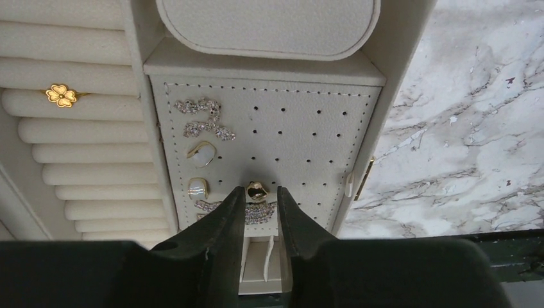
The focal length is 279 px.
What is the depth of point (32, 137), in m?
0.13
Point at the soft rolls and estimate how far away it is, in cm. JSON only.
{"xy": [76, 134], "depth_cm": 12.8}
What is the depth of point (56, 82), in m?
0.11
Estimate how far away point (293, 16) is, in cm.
9.1
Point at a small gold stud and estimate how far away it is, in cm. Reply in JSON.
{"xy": [257, 190], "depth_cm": 15.0}
